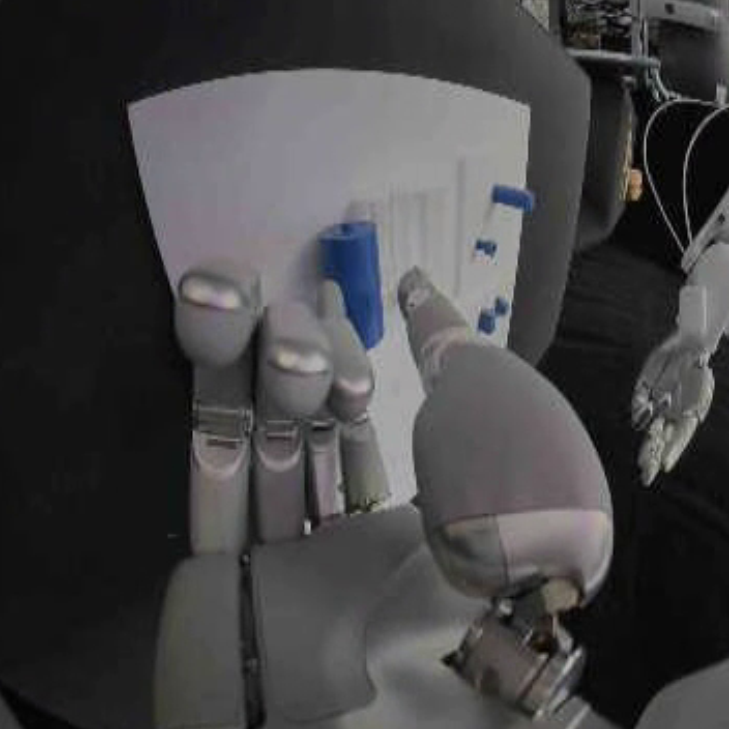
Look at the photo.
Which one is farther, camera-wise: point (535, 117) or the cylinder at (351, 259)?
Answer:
Looks like point (535, 117).
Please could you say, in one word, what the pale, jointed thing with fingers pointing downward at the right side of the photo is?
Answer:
Hand
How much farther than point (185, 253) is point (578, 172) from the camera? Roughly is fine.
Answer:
Point (578, 172) sits 33 cm further back.
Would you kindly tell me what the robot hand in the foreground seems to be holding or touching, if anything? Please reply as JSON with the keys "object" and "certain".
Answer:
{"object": "possibly the blue cylindrical part between the fingers and thumb", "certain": false}
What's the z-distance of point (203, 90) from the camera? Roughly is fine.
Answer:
Close to 9 cm.
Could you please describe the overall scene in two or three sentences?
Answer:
A grey robotic hand with jointed fingers reaches over a pale board that has several blue parts on it. The board rests on a dark surface, and a second robotic hand is visible off to the right. Some equipment and white cables can be seen in the background.
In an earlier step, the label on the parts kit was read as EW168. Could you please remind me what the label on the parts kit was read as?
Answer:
It was EW168.
